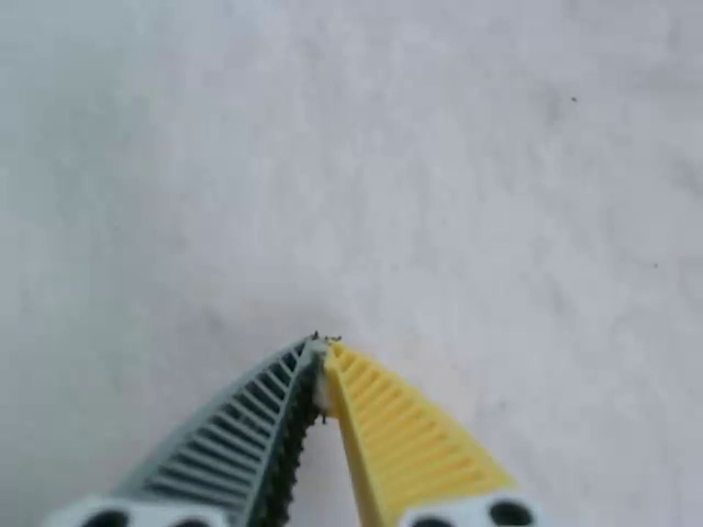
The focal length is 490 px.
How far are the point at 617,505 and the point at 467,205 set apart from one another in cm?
9.4

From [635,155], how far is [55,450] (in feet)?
0.653

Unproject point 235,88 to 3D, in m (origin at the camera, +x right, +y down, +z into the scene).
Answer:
(-0.039, -0.059, 0.167)

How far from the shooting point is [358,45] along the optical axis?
0.541 feet

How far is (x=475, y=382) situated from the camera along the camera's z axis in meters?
0.145

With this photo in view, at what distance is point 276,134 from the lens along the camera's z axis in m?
0.163

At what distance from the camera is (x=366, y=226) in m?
0.155

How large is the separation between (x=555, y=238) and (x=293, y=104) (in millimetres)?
93

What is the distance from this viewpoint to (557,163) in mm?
152

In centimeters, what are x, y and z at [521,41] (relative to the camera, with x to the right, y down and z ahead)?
(5.4, -7.2, 15.9)

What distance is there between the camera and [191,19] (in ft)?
0.566

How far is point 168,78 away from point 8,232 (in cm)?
7.5

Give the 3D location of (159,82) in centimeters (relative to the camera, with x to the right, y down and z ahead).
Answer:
(-6.5, -6.2, 17.0)

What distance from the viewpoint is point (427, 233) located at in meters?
0.153

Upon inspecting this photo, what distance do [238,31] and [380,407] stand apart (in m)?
0.136

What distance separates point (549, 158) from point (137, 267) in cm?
13.4

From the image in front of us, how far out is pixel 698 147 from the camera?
148mm

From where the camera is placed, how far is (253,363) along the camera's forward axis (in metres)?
0.152
